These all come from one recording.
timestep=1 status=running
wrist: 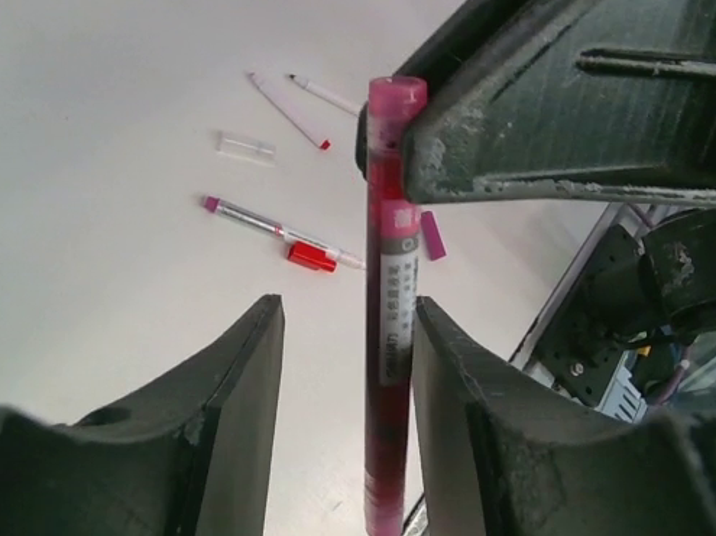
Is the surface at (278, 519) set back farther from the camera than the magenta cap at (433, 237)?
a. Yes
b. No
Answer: b. No
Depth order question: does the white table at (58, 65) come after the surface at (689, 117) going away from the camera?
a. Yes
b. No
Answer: a. Yes
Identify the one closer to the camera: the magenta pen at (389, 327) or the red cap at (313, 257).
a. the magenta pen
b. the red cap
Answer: a. the magenta pen
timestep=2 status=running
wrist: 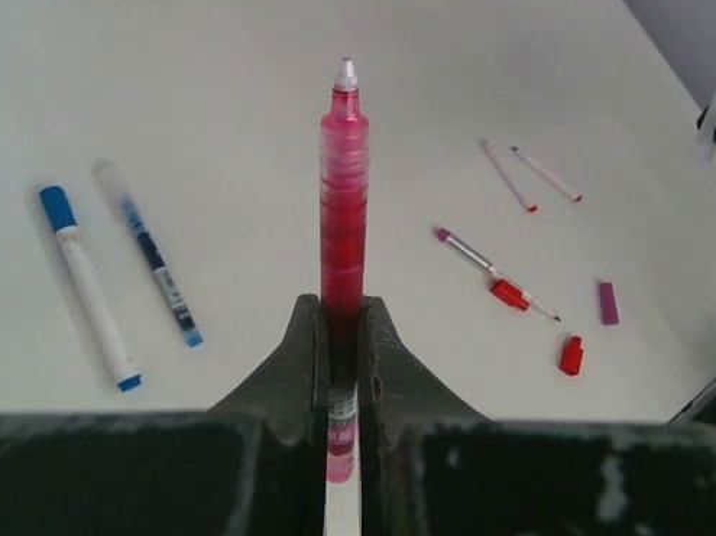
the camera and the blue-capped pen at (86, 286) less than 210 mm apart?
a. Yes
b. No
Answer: b. No
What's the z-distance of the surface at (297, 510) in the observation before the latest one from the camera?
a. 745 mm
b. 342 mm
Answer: b. 342 mm
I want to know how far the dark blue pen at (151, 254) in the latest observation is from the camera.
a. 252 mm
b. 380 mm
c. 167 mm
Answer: b. 380 mm
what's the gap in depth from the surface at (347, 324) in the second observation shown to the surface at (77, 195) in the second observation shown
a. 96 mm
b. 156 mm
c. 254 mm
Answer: c. 254 mm
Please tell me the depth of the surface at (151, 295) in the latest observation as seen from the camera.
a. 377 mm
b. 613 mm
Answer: a. 377 mm
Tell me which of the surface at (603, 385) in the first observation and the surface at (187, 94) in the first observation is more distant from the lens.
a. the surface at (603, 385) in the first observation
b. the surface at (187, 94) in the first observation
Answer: a. the surface at (603, 385) in the first observation
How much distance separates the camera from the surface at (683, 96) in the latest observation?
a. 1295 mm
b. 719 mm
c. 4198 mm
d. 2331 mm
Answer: b. 719 mm
